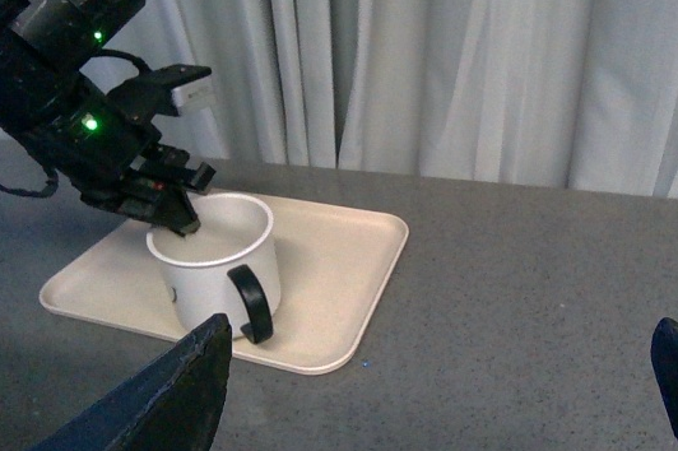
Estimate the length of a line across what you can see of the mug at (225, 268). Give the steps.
Actual size ≈ 8.3 cm
Edges: (162, 275), (275, 264)
Size in pixels = √((275 - 162)² + (275 - 264)²) = 114 px
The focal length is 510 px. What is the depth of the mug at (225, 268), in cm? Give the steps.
Distance from the camera = focal length × actual size / size in pixels = 510 × 8.3 / 114 = 37.1 cm
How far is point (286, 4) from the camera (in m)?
0.568
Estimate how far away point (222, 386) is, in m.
0.095
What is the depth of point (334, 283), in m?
0.481
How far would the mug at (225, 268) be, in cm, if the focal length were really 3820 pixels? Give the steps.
Distance from the camera = focal length × actual size / size in pixels = 3820 × 8.3 / 114 = 278.1 cm
